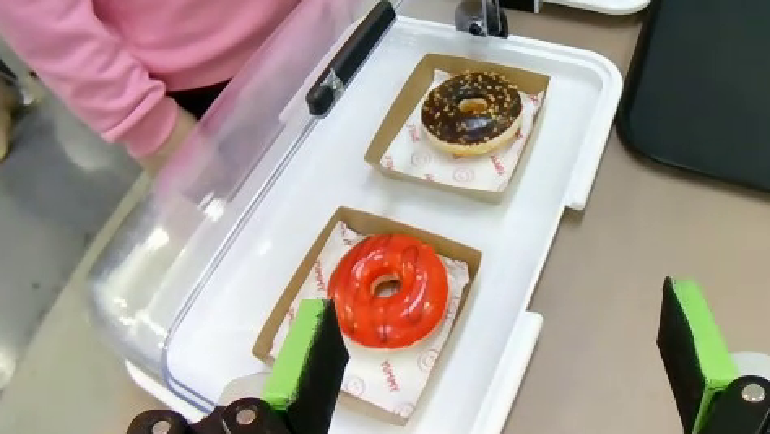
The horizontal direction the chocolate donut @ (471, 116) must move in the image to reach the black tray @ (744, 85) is right.
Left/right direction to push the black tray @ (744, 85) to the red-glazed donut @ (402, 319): left.
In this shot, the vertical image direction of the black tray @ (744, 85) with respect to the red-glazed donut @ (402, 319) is up.
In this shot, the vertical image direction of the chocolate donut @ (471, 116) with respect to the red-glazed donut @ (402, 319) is up.
